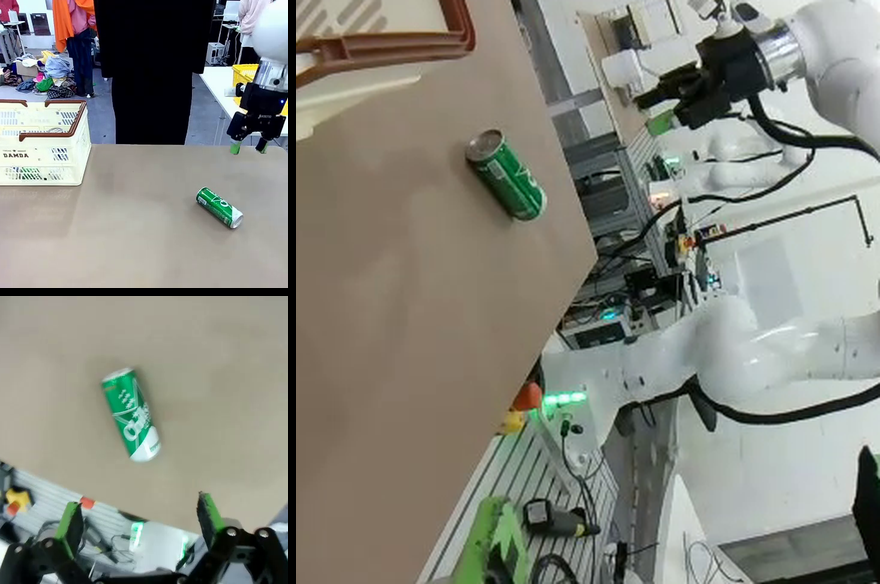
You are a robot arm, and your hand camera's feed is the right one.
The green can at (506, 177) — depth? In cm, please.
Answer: It's roughly 74.1 cm from the lens.
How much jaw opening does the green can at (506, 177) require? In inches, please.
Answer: Somewhere near 2.1 in.
